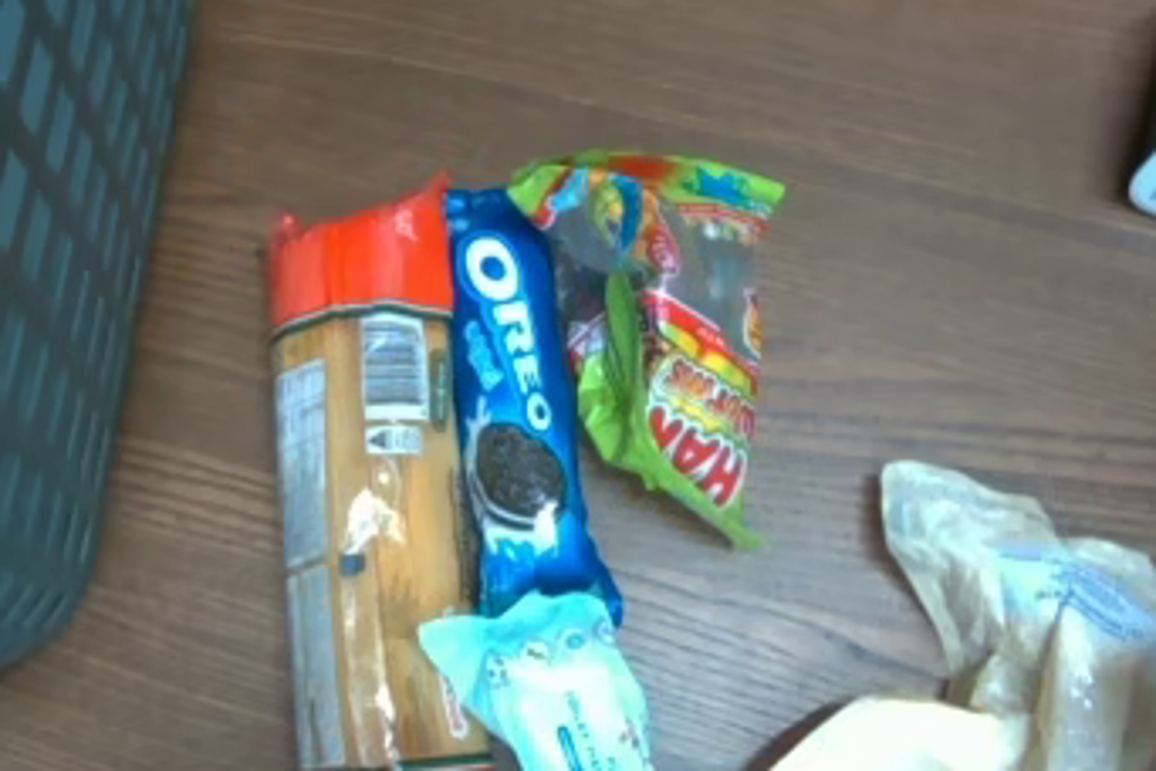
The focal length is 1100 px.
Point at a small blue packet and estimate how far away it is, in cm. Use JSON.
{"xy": [512, 383], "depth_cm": 44.9}
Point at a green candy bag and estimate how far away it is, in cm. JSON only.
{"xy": [654, 221], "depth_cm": 43.3}
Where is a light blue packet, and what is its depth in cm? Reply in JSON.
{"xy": [535, 664], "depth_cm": 40.6}
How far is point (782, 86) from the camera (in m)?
0.527
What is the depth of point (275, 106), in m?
0.519
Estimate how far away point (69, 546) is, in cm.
40.1
